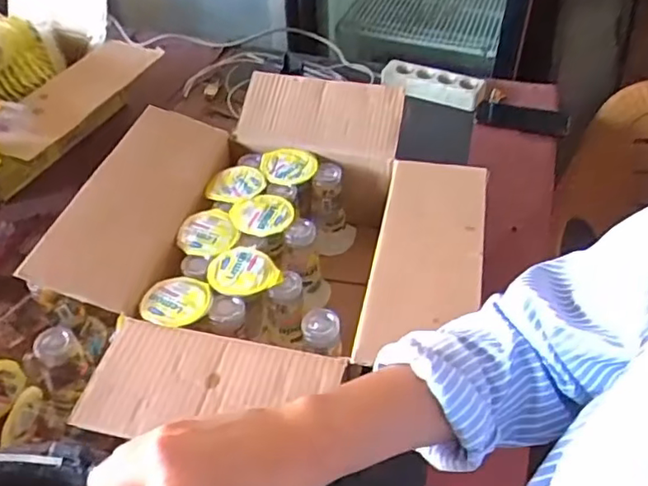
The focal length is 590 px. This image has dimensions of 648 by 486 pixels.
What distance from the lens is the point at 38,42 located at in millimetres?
1072

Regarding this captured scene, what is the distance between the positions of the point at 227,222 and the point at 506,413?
1.438 feet

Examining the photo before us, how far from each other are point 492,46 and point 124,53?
36.91 inches

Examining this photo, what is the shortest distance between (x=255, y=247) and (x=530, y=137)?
2.075ft

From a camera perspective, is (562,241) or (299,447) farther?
(562,241)

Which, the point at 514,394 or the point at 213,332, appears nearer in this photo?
the point at 514,394

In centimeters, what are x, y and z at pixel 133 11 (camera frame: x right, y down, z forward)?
(-47.0, -57.4, 147.2)

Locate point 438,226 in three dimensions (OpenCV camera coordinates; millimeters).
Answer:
(139, -21, 722)

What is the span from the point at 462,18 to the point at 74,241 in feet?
4.314

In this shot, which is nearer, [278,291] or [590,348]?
[590,348]

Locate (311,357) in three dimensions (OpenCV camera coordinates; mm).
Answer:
(-12, 111, 576)

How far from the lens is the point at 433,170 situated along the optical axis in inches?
31.06

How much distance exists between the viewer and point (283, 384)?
55.0 cm

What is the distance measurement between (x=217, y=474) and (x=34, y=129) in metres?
0.740

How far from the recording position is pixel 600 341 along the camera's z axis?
0.330 metres

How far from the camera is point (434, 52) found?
1576mm

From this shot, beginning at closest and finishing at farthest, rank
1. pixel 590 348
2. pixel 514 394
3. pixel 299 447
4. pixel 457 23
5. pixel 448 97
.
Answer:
pixel 299 447 → pixel 590 348 → pixel 514 394 → pixel 448 97 → pixel 457 23

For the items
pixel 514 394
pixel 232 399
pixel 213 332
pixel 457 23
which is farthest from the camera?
pixel 457 23

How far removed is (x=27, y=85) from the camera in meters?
0.948

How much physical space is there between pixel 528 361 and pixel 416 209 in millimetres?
393

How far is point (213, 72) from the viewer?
47.31 inches

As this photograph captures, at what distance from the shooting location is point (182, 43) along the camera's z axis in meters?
1.292

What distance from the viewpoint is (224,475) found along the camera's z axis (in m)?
0.270
